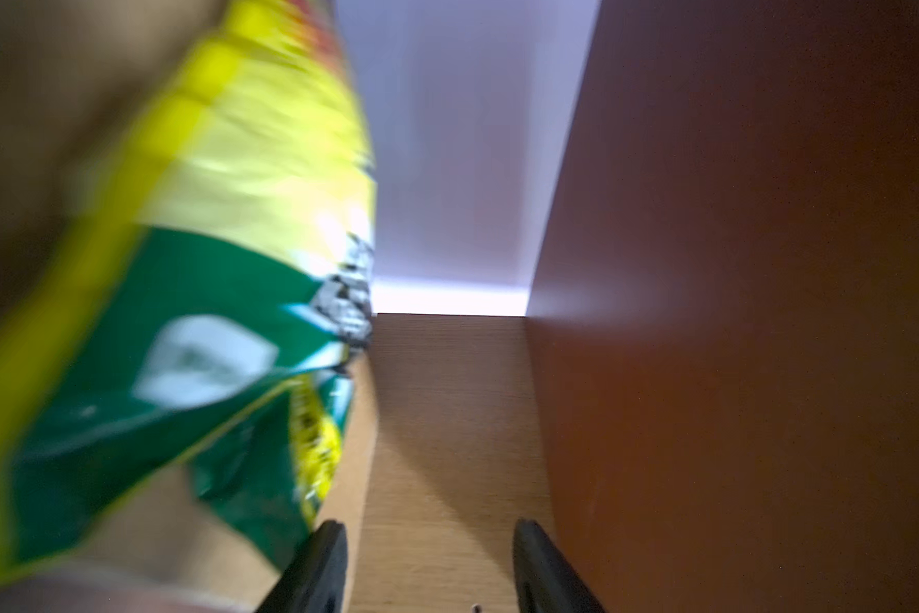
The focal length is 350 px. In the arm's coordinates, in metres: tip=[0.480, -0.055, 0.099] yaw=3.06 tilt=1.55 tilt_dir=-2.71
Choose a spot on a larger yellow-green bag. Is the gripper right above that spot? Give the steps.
Larger yellow-green bag: pixel (226, 252)
Spot straight below the gripper: (316, 516)
Error right in the picture ≈ -0.038 m
Error up in the picture ≈ 0.060 m
Picture right, in the arm's axes = (cos(yaw), sin(yaw)) = (cos(3.06), sin(3.06)) = (-0.997, 0.082)
Picture up, in the arm's axes = (-sin(yaw), cos(yaw)) = (-0.082, -0.997)
Move = error right × picture right + error up × picture up = -0.038 × (-0.997, 0.082) + 0.060 × (-0.082, -0.997) = (0.033, -0.063) m
New position = tip + move = (0.480, -0.055) + (0.033, -0.063) = (0.513, -0.118) m
Distance to move = √(0.033² + (-0.063)²) = 0.071 m
Lined up (within 0.02 m)? 0.071 ≥ 0.02, so no
